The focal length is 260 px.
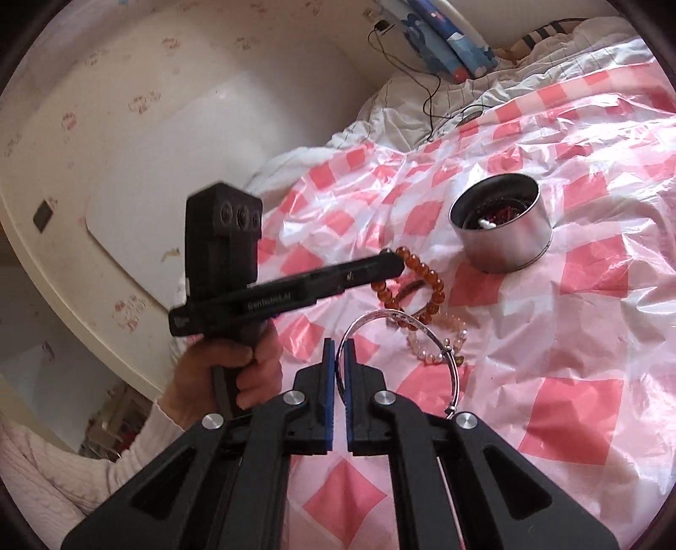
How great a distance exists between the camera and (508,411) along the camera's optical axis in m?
0.120

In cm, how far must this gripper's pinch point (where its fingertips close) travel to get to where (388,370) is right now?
10.5

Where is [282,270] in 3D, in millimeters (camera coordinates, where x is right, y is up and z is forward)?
(-92, 21, 412)

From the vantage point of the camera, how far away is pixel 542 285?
0.492ft

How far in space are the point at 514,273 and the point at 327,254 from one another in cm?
30.2

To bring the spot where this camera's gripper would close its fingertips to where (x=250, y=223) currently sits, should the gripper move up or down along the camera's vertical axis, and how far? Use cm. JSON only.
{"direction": "up", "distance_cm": 8.8}

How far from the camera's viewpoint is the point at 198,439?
56mm

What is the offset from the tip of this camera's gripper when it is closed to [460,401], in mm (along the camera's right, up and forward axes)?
(82, -45, 23)

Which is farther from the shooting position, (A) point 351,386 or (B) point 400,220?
(B) point 400,220

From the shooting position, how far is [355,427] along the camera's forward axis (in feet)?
0.230

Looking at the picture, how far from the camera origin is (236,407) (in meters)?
0.193

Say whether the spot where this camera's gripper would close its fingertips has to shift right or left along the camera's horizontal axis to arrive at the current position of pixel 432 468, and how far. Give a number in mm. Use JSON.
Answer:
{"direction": "right", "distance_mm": 21}

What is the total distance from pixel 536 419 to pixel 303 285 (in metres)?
0.161

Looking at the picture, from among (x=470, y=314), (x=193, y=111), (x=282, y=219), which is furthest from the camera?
(x=193, y=111)

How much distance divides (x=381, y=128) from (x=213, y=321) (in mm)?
748

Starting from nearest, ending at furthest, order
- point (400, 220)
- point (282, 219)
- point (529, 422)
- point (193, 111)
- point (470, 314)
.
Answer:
point (529, 422)
point (470, 314)
point (400, 220)
point (282, 219)
point (193, 111)

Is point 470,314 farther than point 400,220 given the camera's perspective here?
No

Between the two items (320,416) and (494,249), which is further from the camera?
(494,249)

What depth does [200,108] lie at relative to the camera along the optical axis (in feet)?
2.211

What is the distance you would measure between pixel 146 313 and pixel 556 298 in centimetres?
89.4

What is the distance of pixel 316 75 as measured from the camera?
2.857 ft

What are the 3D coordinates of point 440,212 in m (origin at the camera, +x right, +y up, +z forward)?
(0.134, 0.094, 0.317)

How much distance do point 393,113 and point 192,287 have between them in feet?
2.605

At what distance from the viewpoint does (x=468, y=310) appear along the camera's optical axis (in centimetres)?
20.4

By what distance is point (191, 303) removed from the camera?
0.156 meters

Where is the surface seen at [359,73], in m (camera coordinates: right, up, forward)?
(0.099, 1.037, 0.970)

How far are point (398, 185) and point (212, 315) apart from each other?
1.457 feet
